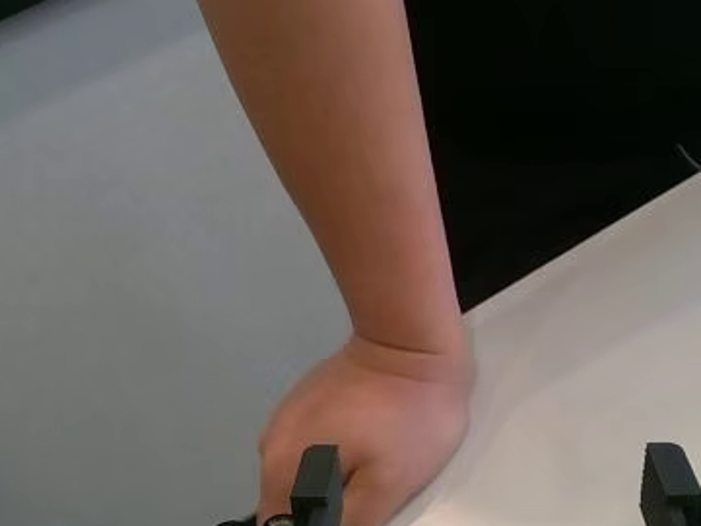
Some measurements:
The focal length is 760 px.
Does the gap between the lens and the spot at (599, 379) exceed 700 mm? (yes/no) No.
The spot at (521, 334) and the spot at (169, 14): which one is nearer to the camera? The spot at (521, 334).
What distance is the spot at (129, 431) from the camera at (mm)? 1385 mm.
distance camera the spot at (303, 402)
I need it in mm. 326 mm.
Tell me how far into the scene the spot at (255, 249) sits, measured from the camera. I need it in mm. 1302 mm.
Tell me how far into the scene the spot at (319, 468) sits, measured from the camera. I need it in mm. 191 mm.
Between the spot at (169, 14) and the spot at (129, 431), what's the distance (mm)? 711 mm.
